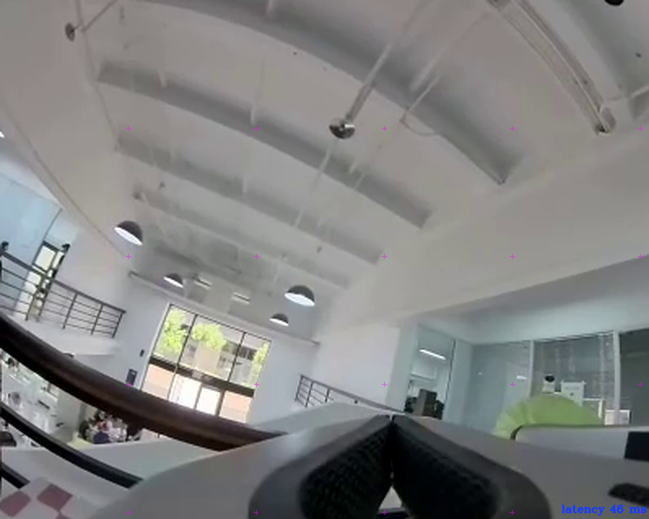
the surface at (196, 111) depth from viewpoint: 3.37 m.
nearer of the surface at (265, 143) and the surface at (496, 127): The surface at (496, 127).
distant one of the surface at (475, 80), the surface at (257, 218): The surface at (257, 218).
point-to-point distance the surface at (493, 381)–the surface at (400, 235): 3.28 m.
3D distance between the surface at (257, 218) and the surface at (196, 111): 2.44 m.
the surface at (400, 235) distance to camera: 4.44 m.
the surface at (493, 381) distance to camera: 3.35 m.
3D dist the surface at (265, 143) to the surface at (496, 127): 2.95 m.
